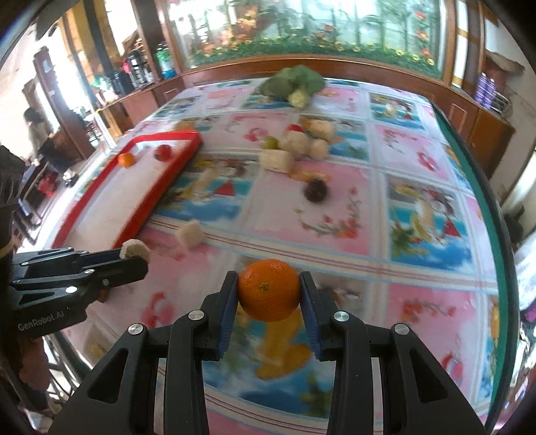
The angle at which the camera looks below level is 53 deg.
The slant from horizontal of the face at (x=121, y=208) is 1 deg.
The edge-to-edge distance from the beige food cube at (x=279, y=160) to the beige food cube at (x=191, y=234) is 10.4 cm.
